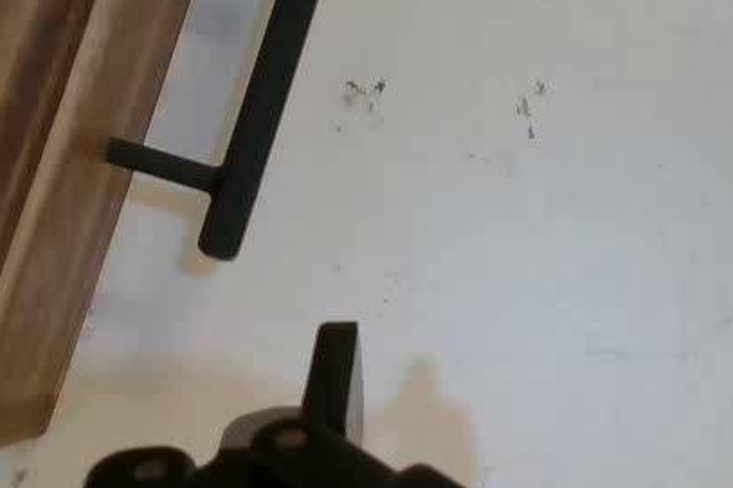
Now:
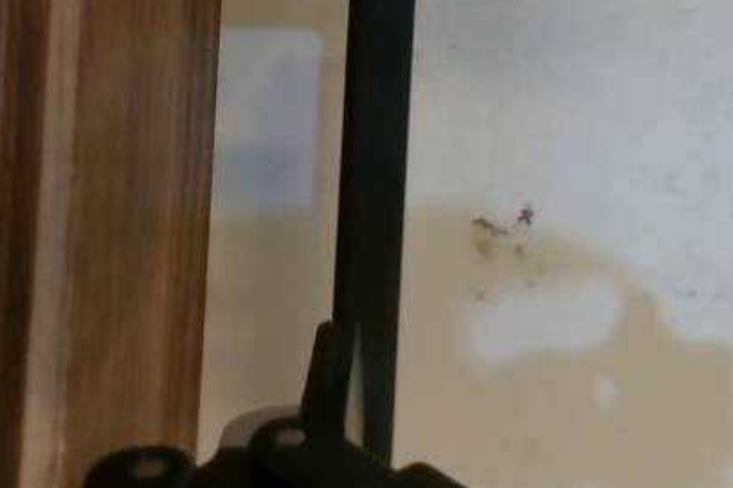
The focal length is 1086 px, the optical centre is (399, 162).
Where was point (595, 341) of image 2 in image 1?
[404, 173]
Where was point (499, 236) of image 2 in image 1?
[360, 95]
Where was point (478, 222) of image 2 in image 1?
[348, 83]
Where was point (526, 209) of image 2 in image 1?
[381, 82]
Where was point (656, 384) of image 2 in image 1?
[435, 207]
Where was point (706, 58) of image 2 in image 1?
[512, 19]
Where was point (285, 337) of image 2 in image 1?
[206, 126]
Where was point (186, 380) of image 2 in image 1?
[141, 120]
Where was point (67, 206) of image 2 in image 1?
out of view
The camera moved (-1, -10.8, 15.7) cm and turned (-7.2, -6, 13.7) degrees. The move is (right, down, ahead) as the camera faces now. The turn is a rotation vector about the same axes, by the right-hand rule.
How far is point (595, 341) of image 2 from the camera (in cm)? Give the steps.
Match in image 1: (404, 173)
Lens distortion: small
Corrected for the turn = (404, 173) rotated by (7.2, 6, -13.7) degrees = (504, 22)
Parallax in y = 22 - 341 = -319 px
Pixels from centre = 22 - 162 = -140 px
Depth = (focal length * move down - pixels from centre * move ahead) / parallax = (1086 * (-10.8) - (-140) * 15.7) / (-319) = (-11728.8 - (-2198)) / (-319) = -9530.8 / (-319) = 29.9 cm
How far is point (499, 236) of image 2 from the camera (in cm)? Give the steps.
Match in image 1: (360, 95)
Lens distortion: small
Corrected for the turn = (360, 95) rotated by (7.2, 6, -13.7) degrees = (442, -45)
Parallax in y = -45 - 236 = -281 px
Pixels from centre = -45 - 162 = -207 px
Depth = (focal length * move down - pixels from centre * move ahead) / parallax = (1086 * (-10.8) - (-207) * 15.7) / (-281) = (-11728.8 - (-3249.9)) / (-281) = -8478.9 / (-281) = 30.2 cm
